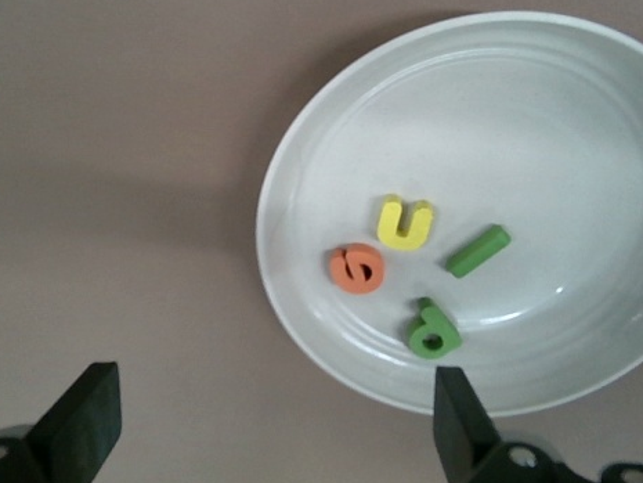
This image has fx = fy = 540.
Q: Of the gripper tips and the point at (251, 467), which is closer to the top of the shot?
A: the gripper tips
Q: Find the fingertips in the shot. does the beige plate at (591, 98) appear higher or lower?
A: higher
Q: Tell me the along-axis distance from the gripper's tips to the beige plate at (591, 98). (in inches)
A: 2.5
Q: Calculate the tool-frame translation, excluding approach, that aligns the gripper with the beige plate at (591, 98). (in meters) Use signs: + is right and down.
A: [0.124, -0.087]
